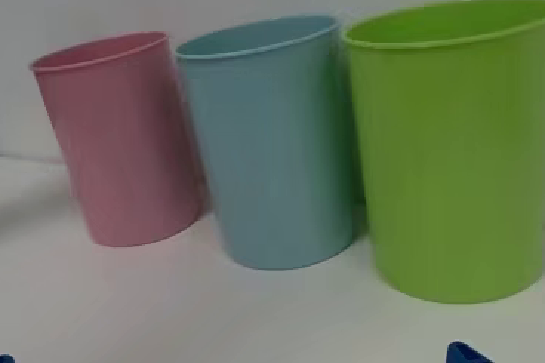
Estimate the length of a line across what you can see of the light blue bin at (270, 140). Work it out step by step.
Physical size: about 26.1 cm
Edges: (254, 22), (295, 269)
Size in the image = sqrt((295 - 254)^2 + (269 - 22)^2) = 250 px
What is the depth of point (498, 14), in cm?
46.9
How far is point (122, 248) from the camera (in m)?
0.695
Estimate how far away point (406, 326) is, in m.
0.466
